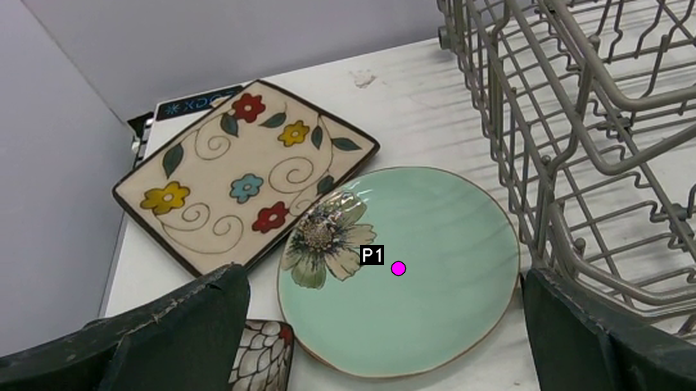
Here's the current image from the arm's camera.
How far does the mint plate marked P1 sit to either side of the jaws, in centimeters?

0.2 centimeters right.

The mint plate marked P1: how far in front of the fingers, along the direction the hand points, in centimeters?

15.6 centimeters.

